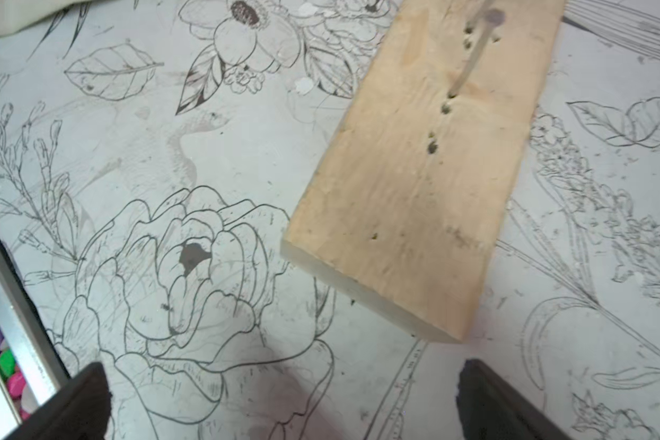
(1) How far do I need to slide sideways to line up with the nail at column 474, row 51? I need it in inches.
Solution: My estimate is 3.8 in to the right.
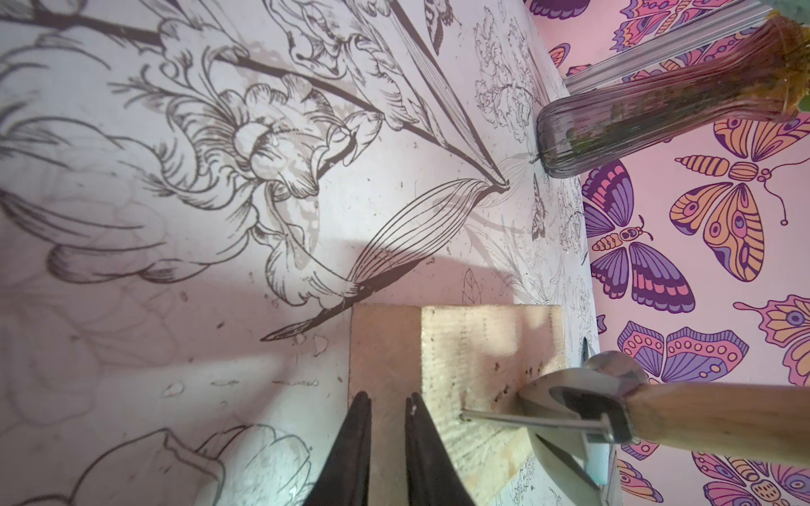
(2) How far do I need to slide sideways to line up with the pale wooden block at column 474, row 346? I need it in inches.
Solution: My estimate is 1.5 in to the right.
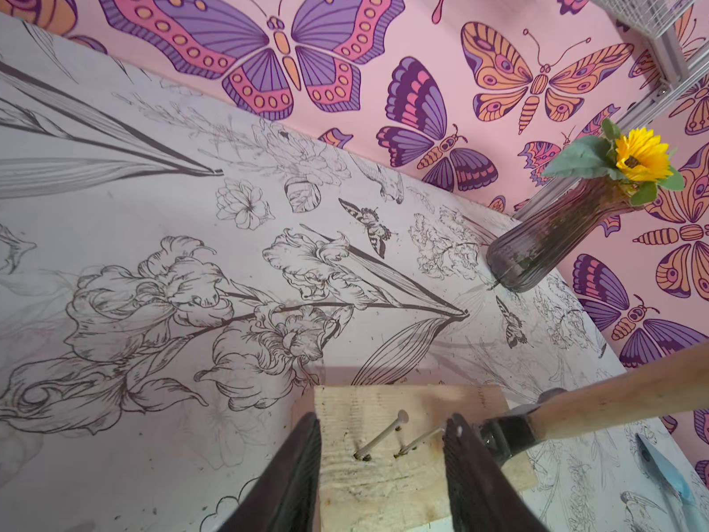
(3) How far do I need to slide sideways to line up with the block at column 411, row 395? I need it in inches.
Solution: My estimate is 0.8 in to the right.
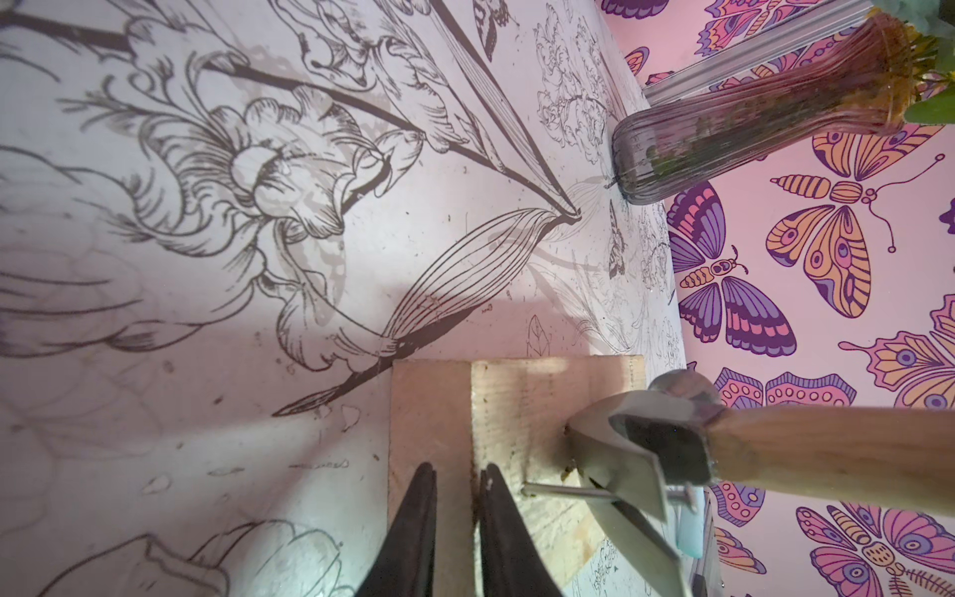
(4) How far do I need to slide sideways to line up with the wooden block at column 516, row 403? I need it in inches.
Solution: My estimate is 0.8 in to the right.
